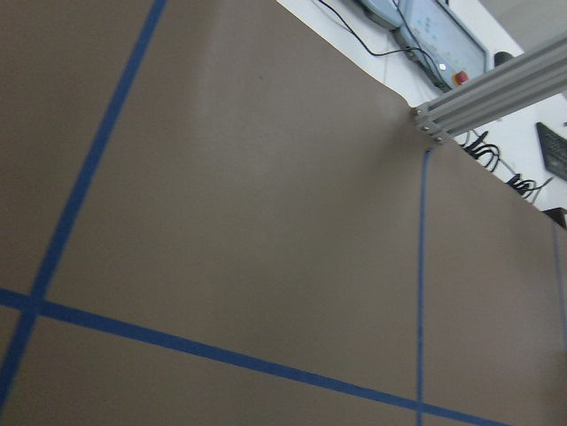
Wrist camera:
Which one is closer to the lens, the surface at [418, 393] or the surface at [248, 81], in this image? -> The surface at [248, 81].
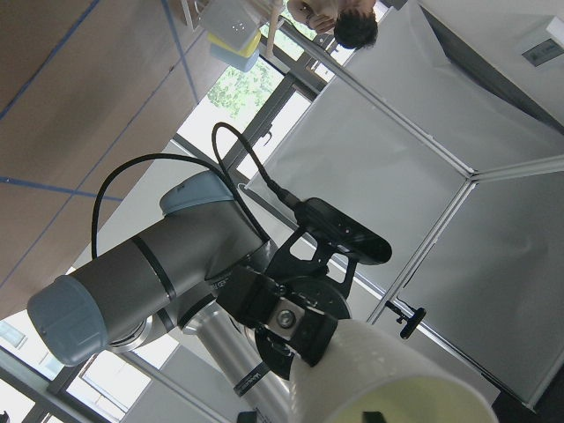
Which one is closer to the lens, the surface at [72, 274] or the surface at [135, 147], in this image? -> The surface at [72, 274].
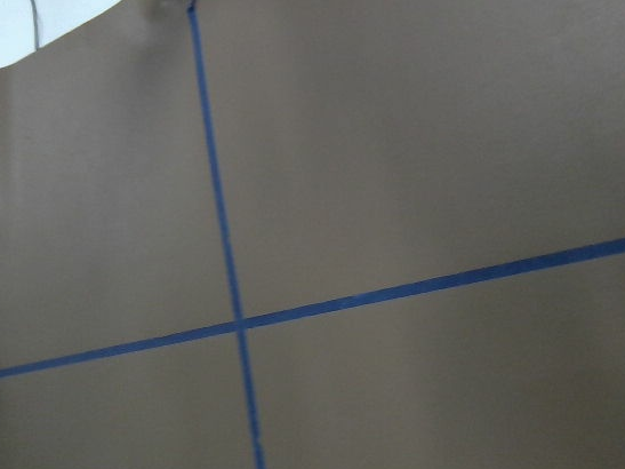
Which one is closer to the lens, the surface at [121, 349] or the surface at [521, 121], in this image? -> The surface at [521, 121].
